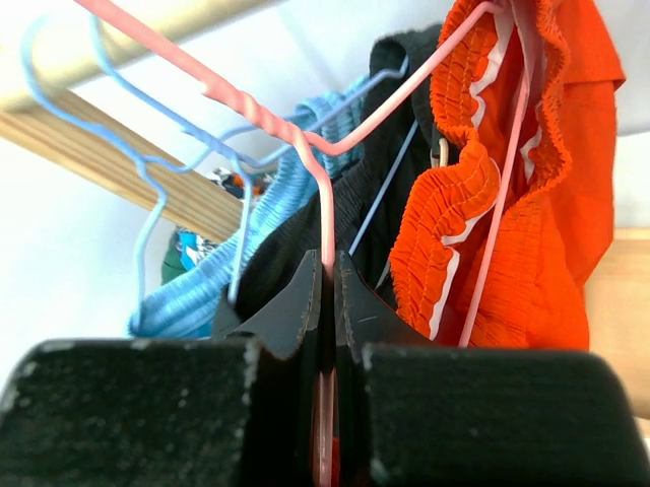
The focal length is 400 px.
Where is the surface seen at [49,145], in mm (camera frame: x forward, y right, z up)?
(246, -177, 50)

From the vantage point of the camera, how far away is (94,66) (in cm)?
17.1

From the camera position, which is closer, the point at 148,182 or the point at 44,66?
the point at 44,66

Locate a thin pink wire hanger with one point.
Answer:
[324, 203]

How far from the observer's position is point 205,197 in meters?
0.356

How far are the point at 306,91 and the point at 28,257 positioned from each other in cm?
55.7

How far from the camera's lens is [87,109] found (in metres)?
0.263

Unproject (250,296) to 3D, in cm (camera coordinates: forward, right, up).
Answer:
(25.9, -5.3, -4.6)

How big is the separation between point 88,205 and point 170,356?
864 mm

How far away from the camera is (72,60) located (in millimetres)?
171

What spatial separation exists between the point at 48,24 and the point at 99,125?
0.341ft

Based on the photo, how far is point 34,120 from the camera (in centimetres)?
23.7

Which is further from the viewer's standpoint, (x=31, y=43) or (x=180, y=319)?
(x=180, y=319)

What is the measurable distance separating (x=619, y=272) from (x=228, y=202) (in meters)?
0.516

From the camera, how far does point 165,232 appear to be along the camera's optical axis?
2.980 ft

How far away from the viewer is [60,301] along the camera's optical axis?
0.708 metres

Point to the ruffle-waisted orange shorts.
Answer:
(528, 203)

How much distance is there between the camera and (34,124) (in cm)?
23.7

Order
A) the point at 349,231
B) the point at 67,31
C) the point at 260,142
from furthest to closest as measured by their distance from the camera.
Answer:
1. the point at 260,142
2. the point at 349,231
3. the point at 67,31
